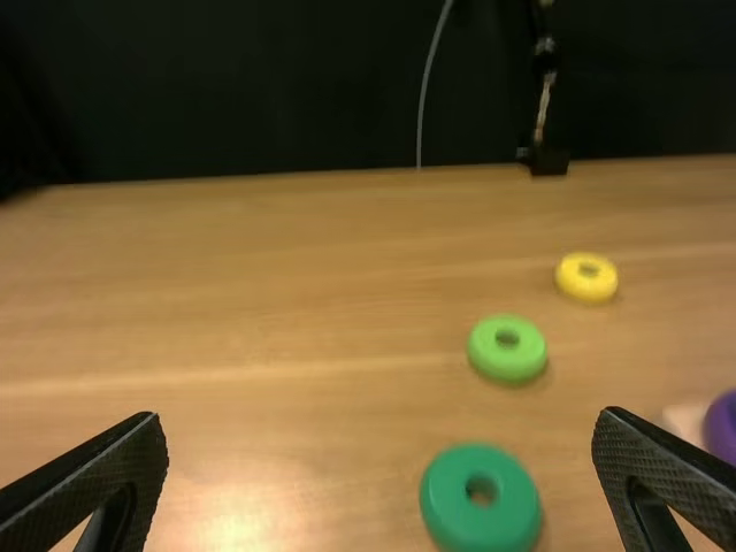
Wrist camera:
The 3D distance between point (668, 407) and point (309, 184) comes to 44 cm.
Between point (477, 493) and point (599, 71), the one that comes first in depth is point (477, 493).
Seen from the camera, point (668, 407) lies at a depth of 27 cm.
